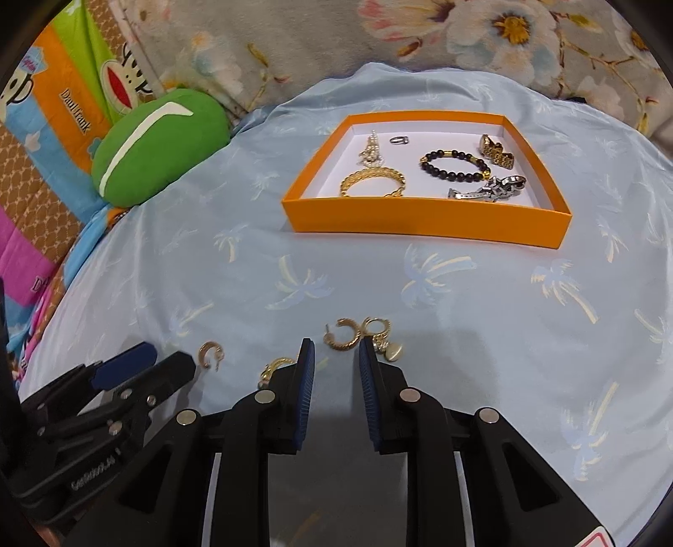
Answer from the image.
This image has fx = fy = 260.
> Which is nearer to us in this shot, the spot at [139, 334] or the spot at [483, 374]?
the spot at [483, 374]
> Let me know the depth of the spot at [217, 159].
around 382 mm
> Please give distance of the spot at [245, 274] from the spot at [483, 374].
around 169 mm
